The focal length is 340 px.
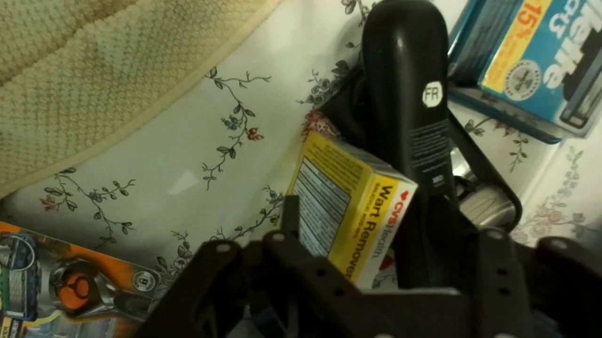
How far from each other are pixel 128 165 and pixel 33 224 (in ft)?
0.254

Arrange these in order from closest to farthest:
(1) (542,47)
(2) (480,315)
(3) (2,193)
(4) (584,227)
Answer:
(2) (480,315)
(1) (542,47)
(3) (2,193)
(4) (584,227)

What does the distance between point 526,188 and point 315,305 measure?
22.2cm

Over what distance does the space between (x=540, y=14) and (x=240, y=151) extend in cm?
17.8

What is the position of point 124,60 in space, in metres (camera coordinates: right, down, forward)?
(-0.087, -0.054, 0.168)

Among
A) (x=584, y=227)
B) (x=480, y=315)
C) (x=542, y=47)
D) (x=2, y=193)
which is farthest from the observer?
(x=584, y=227)

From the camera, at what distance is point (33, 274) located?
217 mm

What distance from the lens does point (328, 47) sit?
20.3 cm

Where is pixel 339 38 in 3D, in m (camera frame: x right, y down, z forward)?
(0.021, -0.078, 0.202)

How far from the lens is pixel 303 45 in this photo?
7.95 inches

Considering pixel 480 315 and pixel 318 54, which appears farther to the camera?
pixel 318 54

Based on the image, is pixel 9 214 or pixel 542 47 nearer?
pixel 542 47

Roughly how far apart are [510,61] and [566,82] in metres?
0.035

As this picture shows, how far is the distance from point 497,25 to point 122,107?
0.204 metres

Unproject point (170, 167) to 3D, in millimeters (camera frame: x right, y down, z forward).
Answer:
(-85, -2, 221)

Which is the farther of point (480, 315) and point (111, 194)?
point (111, 194)

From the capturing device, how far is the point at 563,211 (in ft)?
0.829

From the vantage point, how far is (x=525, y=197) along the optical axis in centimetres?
24.7

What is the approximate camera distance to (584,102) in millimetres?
188

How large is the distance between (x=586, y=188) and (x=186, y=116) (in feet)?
0.922

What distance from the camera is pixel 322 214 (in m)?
0.186

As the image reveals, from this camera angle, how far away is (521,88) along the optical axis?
0.596 feet

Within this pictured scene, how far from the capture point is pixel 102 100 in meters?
0.182
